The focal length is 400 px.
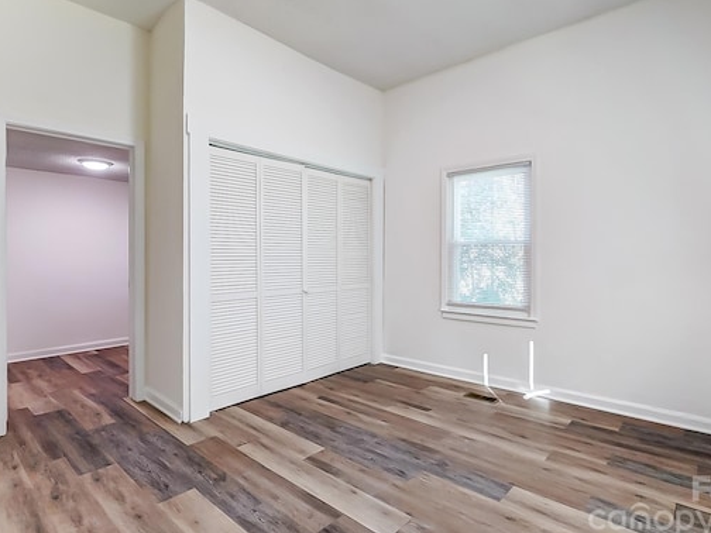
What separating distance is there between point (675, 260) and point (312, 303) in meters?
2.98

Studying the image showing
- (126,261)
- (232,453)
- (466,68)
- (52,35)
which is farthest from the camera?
(126,261)

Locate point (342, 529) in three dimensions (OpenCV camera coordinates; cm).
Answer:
(-5, 116, 179)

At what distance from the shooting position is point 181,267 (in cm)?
301

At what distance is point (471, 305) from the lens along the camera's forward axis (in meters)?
3.74

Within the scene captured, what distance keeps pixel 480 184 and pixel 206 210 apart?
2.43 metres

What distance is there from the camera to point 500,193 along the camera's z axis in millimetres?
3581

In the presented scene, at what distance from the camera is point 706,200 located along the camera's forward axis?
2.47 meters

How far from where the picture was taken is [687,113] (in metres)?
2.53

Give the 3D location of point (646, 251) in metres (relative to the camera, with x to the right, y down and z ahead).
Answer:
(2.12, -0.11, 2.72)

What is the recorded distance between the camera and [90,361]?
198 inches

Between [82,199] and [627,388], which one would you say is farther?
[82,199]

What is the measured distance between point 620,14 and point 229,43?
301 centimetres

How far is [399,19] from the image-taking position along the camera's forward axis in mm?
3090

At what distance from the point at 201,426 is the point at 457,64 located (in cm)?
383

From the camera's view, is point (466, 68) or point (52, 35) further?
point (466, 68)

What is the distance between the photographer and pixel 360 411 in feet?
10.3

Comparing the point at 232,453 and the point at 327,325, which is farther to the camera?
the point at 327,325

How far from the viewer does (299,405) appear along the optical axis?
3.30m

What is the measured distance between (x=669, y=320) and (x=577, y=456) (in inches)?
47.4

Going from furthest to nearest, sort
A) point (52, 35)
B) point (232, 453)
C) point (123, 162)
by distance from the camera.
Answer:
point (123, 162), point (52, 35), point (232, 453)

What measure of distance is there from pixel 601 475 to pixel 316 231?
294 centimetres

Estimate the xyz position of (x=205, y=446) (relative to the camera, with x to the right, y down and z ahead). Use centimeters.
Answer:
(-94, 114, 262)
